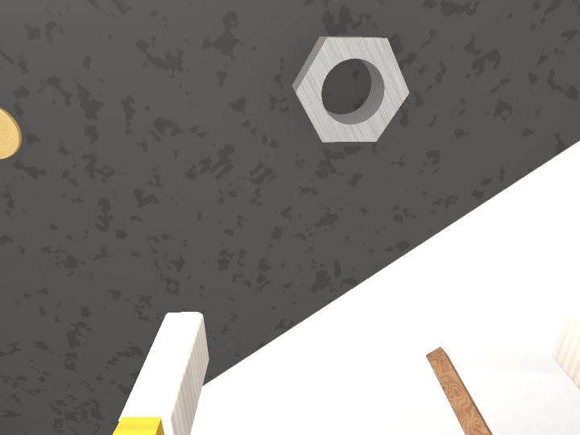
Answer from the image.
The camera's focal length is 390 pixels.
> Could you check which is nearer to the camera, the nut at [379, 97] or point [537, 124]?
[A] the nut at [379, 97] [B] point [537, 124]
A
> Estimate the real-world distance between the nut at [379, 97] and point [515, 228].
[A] 3988 mm [B] 2243 mm [C] 710 mm [D] 1262 mm
D
> Nearer to camera: point [515, 228], or point [465, 94]?
[A] point [465, 94] [B] point [515, 228]
A
> From the camera, how far is point [300, 76]?
[A] 1010 mm [B] 259 mm [C] 131 mm [D] 512 mm
C
> What's the depth to point [342, 371]?
[A] 1421 mm [B] 698 mm
A
> depth of point [575, 204]
[A] 437 mm [B] 719 mm [C] 1940 mm [D] 1181 mm
D
> From the camera's point of view, is point [332, 330] more than 2000 mm away?
[A] Yes [B] No
B
